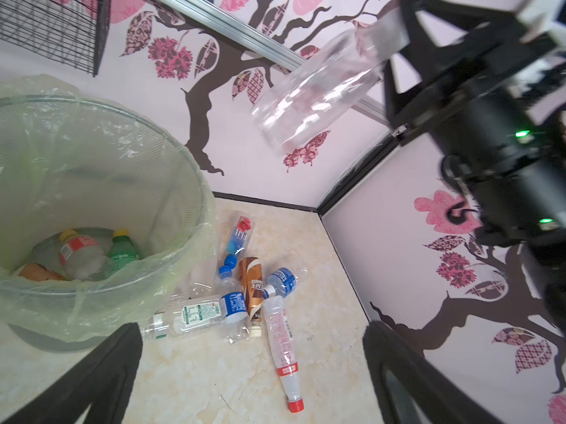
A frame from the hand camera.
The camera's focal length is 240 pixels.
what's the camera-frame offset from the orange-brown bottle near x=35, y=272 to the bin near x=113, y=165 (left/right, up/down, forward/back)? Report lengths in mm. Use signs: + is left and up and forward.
-115, +157, +9
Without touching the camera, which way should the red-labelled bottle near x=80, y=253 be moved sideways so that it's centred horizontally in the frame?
right
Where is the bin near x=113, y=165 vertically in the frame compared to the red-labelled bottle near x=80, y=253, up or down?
up
